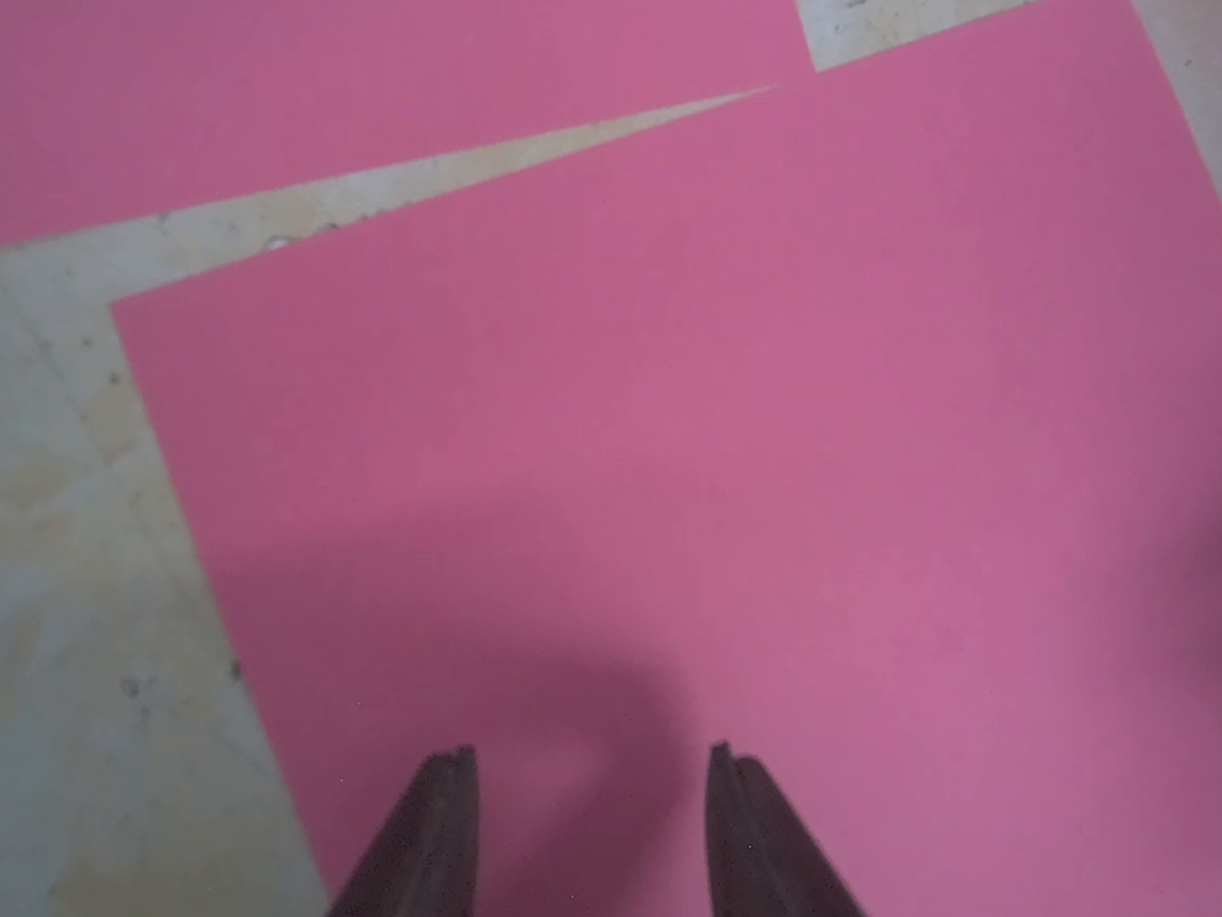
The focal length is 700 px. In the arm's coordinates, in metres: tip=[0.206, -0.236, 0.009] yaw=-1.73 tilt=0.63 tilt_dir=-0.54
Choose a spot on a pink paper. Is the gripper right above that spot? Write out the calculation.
Pink paper: pixel (795, 432)
Going straight down, the gripper lands at: (564, 762)
Error right in the image ≈ 0.037 m
Error up in the image ≈ 0.042 m
Image right, in the arm's axes = (cos(yaw), sin(yaw)) = (cos(-1.73), sin(-1.73)) = (-0.159, -0.987)
Image up, in the arm's axes = (-sin(yaw), cos(yaw)) = (0.987, -0.159)
Move = error right · image right + error up · image up = 0.037 · (-0.159, -0.987) + 0.042 · (0.987, -0.159) = (0.036, -0.043) m
Goal = tip + move = (0.206, -0.236) + (0.036, -0.043) = (0.242, -0.279) m
Distance to move = √(0.036² + (-0.043)²) = 0.056 m
Lined up (within 0.02 m)? 0.056 ≥ 0.02, so no
